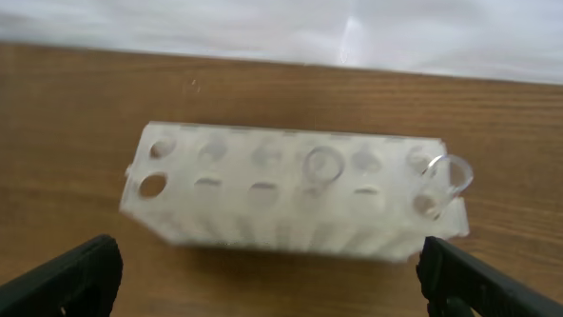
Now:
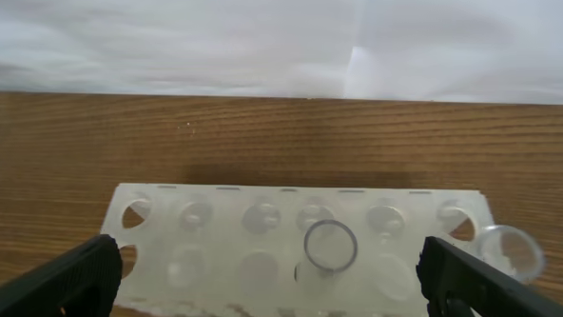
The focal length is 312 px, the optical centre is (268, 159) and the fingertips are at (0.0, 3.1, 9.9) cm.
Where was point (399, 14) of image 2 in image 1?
out of view
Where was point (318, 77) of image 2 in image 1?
[315, 45]
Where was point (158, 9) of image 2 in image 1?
out of view
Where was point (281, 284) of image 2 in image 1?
[282, 203]
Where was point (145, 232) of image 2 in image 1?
[172, 162]
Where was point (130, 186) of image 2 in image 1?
[157, 125]
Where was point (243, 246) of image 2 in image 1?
[252, 175]
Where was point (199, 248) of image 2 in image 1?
[215, 177]
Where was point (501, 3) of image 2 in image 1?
out of view
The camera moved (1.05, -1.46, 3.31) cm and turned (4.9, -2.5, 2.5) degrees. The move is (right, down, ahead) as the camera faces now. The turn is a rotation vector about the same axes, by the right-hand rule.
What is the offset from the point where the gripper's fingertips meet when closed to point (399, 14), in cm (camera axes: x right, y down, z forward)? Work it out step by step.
Match in image 1: out of view, so can't triangulate
Depth ≈ 22.2 cm
Right of the camera = (x − centre x) × depth / focal length = (399 − 268) × 22.2 / 312 = 9.3 cm
Down from the camera = (y − centre y) × depth / focal length = (14 − 159) × 22.2 / 312 = -10.3 cm
Offset = (right, down, depth) − fingertips = (9.3, -10.3, 22.2) − (0.0, 3.1, 9.9) = (9.3, -13.4, 12.3) cm
Between the fingers? no
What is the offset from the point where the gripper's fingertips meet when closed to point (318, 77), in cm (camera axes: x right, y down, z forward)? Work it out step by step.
Match in image 1: (315, 45)
Lens distortion: small
With the camera's turn undone = (315, 45) rotated by (-4.9, 2.5, -2.5) degrees = (323, 72)
Shift in x = 323 − 318 = 5 px, too small to triangulate
Depth ≈ 28.0 cm
Right of the camera = (x − centre x) × depth / focal length = (318 − 268) × 28.0 / 312 = 4.5 cm
Down from the camera = (y − centre y) × depth / focal length = (77 − 159) × 28.0 / 312 = -7.4 cm
Offset = (right, down, depth) − fingertips = (4.5, -7.4, 28.0) − (0.0, 3.1, 9.9) = (4.5, -10.5, 18.1) cm
Between the fingers? no
